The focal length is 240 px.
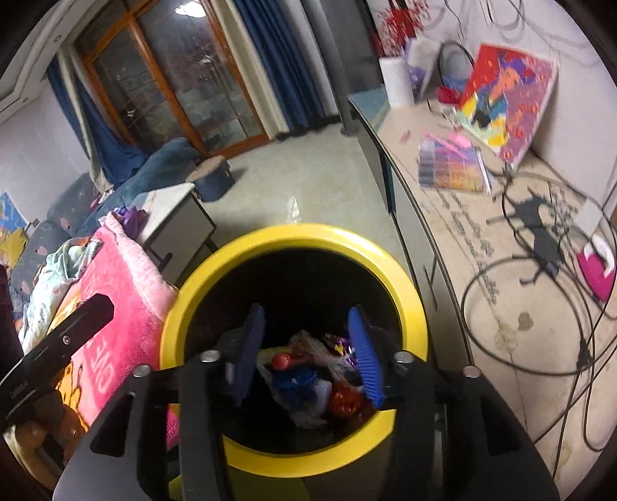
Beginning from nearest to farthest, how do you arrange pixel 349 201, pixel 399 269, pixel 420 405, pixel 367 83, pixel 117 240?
pixel 420 405 → pixel 399 269 → pixel 117 240 → pixel 349 201 → pixel 367 83

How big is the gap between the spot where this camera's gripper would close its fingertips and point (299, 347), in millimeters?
300

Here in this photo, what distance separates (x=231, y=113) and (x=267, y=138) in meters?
0.506

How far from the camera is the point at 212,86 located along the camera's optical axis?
1.792 metres

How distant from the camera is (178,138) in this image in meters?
1.993

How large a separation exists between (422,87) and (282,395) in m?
1.065

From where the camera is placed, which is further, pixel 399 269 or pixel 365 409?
pixel 365 409

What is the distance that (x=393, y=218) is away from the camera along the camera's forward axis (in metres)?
0.796

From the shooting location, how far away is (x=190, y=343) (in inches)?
9.43

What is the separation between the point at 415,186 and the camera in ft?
1.329

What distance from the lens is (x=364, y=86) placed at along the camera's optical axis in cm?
133.1

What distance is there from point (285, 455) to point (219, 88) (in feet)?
8.522

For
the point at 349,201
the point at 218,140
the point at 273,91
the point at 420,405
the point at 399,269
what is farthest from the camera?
the point at 218,140

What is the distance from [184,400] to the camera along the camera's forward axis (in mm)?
51

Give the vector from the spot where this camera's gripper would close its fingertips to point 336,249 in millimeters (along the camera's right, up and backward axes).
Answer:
(34, 41, -142)

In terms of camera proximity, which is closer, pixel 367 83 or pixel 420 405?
pixel 420 405

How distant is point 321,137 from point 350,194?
35.81 inches

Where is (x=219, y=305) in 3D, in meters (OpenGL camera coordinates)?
(-0.114, -0.069, -0.292)

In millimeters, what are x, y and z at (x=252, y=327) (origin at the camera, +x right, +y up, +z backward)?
(-23, -31, -93)

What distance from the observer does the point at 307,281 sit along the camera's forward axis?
0.328m

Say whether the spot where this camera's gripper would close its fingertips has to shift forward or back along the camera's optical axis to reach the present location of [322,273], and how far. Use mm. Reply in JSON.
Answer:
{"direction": "forward", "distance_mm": 179}

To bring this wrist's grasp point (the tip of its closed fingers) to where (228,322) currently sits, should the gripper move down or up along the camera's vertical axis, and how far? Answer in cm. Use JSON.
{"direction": "down", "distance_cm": 6.0}

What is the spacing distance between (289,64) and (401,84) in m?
1.247

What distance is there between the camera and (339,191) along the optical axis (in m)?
1.228

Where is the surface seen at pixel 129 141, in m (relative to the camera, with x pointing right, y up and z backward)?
(-2.092, 1.321, -1.983)

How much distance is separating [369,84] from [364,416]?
1813 millimetres

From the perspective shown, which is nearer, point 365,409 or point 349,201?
point 365,409
